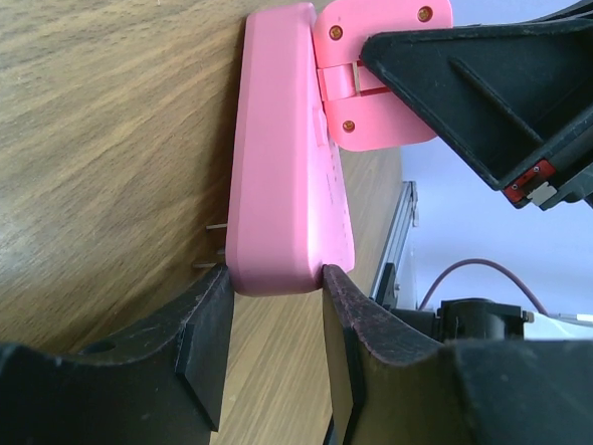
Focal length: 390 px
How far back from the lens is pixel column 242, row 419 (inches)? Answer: 7.5
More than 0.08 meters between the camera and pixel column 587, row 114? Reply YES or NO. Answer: YES
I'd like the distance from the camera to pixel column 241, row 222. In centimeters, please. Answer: 13.8
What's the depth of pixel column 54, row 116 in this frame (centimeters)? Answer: 10.0
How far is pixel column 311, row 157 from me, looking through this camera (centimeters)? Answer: 14.9
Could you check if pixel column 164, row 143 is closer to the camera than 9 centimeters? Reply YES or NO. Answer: NO
